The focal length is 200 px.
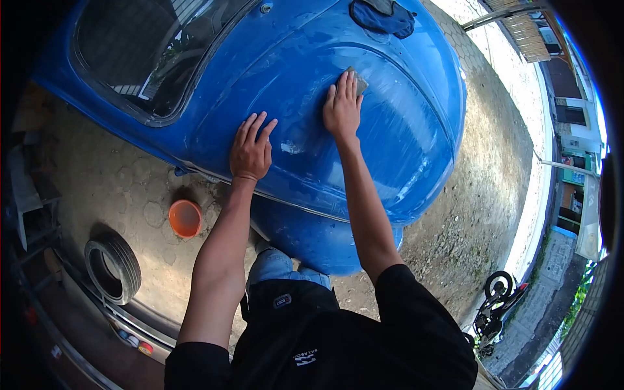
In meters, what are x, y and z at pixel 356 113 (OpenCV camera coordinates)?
(0.106, -0.202, 0.413)

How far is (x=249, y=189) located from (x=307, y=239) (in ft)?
1.235

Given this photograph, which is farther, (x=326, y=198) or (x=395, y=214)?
(x=395, y=214)

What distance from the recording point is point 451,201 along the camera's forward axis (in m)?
1.697

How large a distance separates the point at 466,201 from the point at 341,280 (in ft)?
5.434

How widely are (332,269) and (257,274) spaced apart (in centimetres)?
34.5

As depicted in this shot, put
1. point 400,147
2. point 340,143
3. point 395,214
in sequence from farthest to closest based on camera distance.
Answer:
point 395,214 > point 400,147 > point 340,143

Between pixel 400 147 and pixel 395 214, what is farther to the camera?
pixel 395 214

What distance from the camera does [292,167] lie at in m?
0.467

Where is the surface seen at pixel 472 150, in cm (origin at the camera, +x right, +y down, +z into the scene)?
(181.9, -58.9, 163.1)

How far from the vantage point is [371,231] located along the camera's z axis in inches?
13.50

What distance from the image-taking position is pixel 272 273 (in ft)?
1.845

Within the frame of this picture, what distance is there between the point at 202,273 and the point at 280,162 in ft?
1.006

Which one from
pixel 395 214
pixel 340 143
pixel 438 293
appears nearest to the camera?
pixel 340 143

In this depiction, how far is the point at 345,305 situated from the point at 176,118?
6.044ft

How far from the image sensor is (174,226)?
3.452ft

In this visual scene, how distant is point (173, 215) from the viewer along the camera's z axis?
40.41 inches

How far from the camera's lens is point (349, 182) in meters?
0.384

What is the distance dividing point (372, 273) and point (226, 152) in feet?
1.298

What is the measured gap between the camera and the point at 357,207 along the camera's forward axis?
1.206 feet

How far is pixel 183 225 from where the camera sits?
1.068 meters

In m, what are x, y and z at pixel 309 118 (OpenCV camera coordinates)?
(-0.002, -0.192, 0.424)
